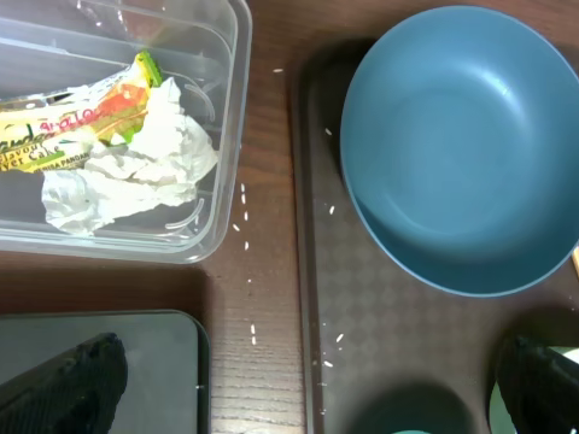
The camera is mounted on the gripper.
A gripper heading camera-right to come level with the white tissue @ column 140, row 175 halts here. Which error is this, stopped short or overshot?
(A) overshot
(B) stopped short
A
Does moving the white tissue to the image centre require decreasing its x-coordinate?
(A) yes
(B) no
B
